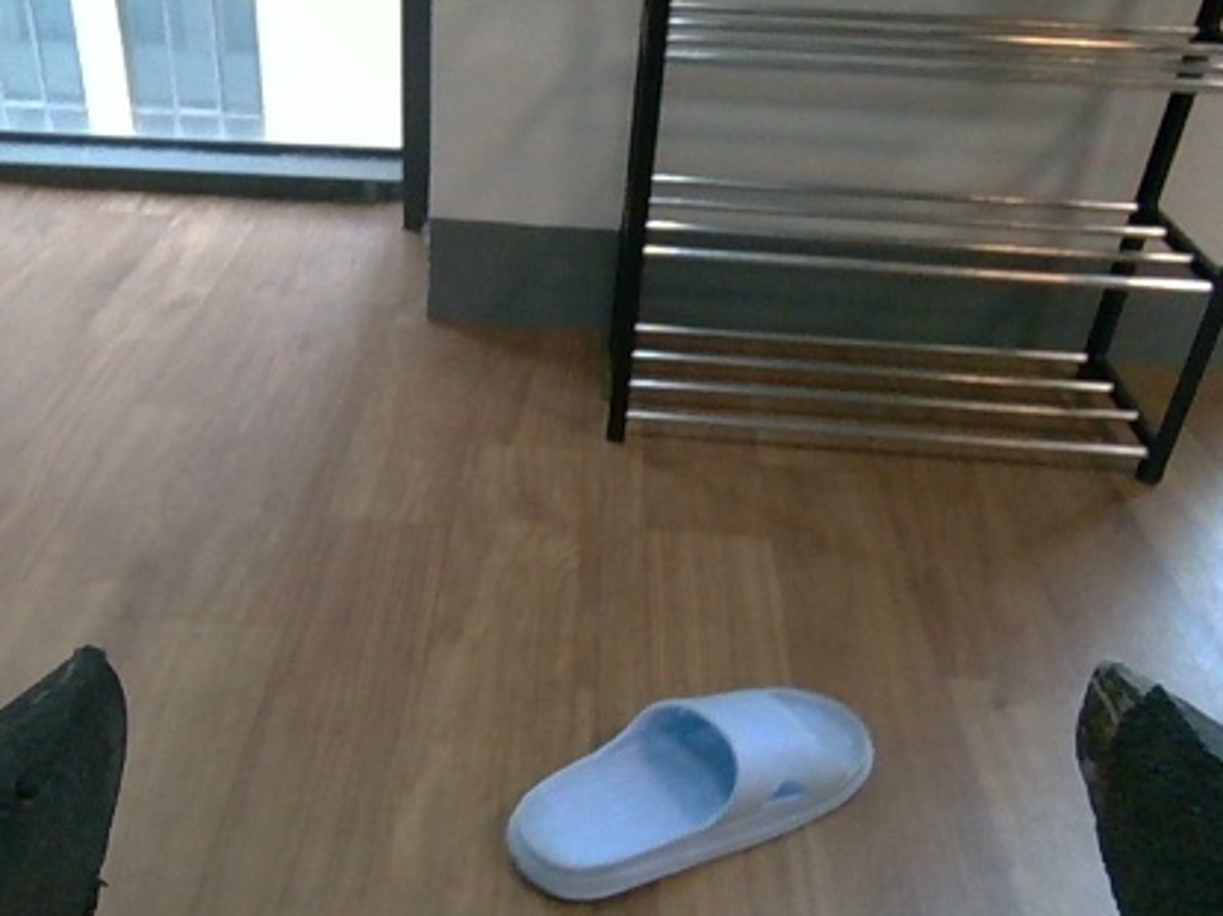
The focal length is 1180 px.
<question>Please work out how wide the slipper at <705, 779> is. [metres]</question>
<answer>~0.098 m</answer>
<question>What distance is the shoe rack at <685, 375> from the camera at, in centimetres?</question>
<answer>~121.1 cm</answer>
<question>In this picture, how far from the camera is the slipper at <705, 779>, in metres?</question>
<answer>~0.715 m</answer>
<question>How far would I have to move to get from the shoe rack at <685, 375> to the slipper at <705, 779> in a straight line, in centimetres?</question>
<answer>~57.1 cm</answer>
